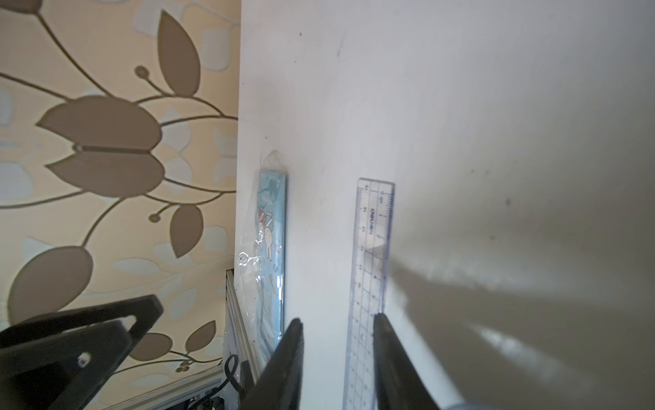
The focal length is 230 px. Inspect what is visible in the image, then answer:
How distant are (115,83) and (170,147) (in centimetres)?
10.8

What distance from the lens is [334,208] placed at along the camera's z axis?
0.146 meters

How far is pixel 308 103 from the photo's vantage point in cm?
17.2

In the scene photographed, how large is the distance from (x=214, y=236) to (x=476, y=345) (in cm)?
53.9

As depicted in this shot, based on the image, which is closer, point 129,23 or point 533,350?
point 533,350

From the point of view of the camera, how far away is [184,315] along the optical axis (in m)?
0.541

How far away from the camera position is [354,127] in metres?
0.125

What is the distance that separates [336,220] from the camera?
0.145 m

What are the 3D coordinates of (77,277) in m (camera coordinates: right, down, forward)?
(-0.453, 0.127, 0.405)

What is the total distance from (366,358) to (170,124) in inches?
18.23

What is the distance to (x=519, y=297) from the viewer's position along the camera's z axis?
0.215 feet

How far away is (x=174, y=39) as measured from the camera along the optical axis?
14.72 inches

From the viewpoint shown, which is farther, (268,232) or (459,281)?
(268,232)

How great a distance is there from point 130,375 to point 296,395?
2.280 ft

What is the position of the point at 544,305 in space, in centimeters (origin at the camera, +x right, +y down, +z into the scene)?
(5.6, 2.6, 6.1)

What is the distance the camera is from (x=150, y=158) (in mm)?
406

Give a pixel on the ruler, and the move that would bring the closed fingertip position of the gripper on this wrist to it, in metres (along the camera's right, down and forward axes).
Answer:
(371, 267), offset (0.020, -0.018, 0.025)

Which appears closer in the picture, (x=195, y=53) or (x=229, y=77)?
(x=195, y=53)
